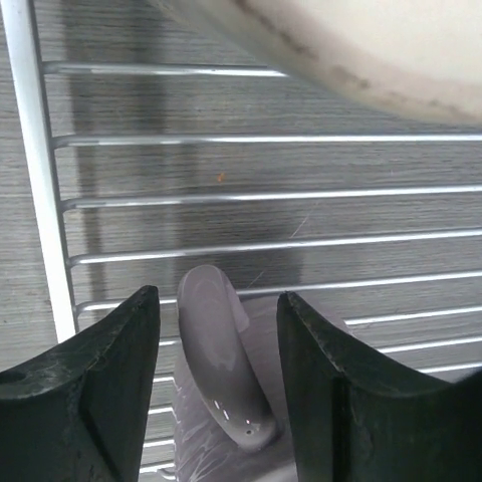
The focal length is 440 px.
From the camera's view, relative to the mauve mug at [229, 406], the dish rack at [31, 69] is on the left.
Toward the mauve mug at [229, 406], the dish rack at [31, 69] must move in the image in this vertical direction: down.
